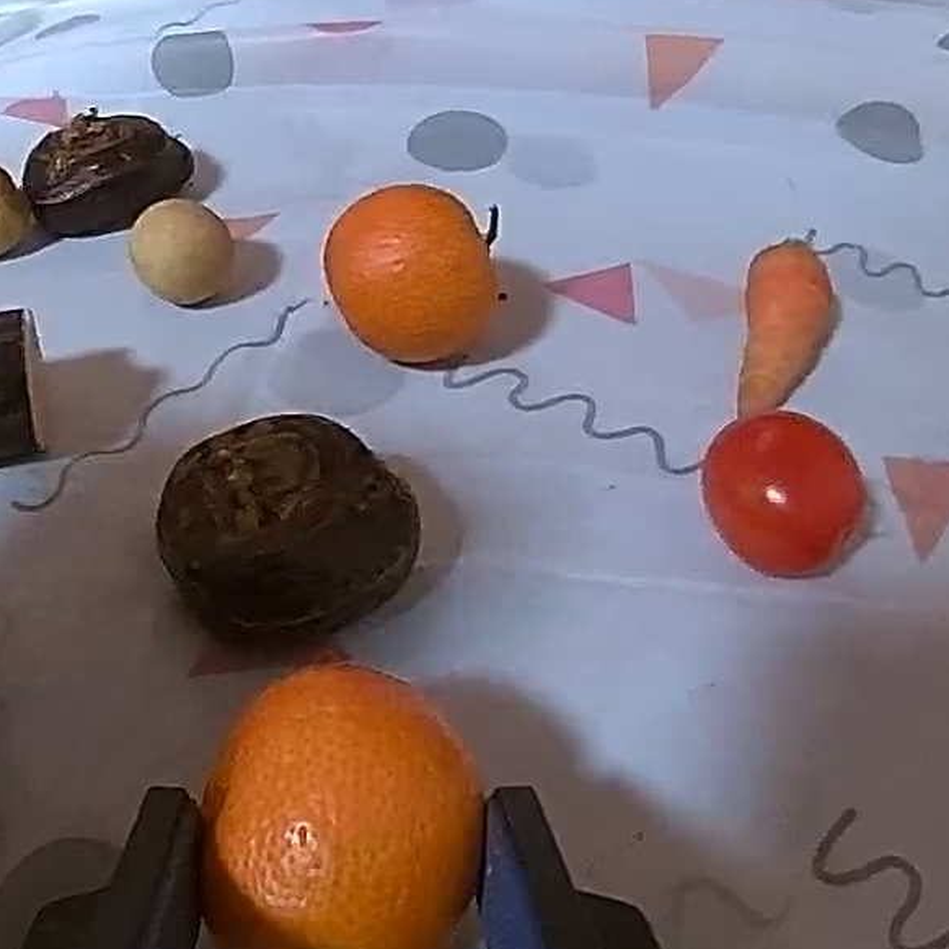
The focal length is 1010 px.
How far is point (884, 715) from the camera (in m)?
0.14
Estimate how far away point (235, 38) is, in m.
0.31
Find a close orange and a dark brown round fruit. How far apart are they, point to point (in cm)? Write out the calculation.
Close orange: at (344, 817), depth: about 10.6 cm
Dark brown round fruit: at (291, 530), depth: about 15.5 cm
Gap across the image: about 3.3 cm
Depth gap = 15.5 - 10.6 = 4.9 cm
Distance = sqrt(gap across the image^2 + depth gap^2) = sqrt(3.3^2 + 4.9^2) = 5.9 cm
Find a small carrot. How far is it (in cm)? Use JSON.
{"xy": [788, 294], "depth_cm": 20.6}
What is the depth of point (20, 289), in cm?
25.0
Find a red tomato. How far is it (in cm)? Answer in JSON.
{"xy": [780, 478], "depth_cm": 15.9}
